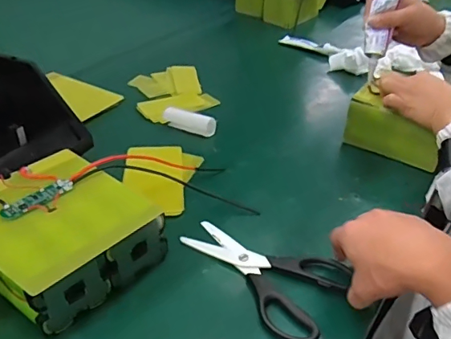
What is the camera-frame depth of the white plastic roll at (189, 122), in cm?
66.8
